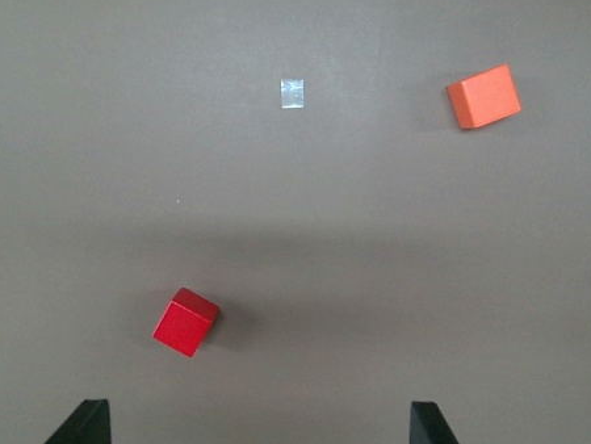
[request] Need the closer of the spot at 490,368 and the spot at 99,427 to the camera.
[reply] spot at 99,427
[request] Compared with the spot at 539,428, is the spot at 289,21 closer to the camera?
[reply] yep
[request] I need to know if the spot at 512,327 is closer than 130cm to the camera.
[reply] yep
[request] How much distance separates the camera from the spot at 176,37 in centimetres? A rough figure will do.
[reply] 53
[request] What is the depth value of the spot at 156,368 in centimetres? A rough figure will do.
[reply] 59
[request] If you measured straight from the spot at 289,21 to the spot at 99,427 with a ruler, what would you get in centimetres? A rough figure will do.
[reply] 47
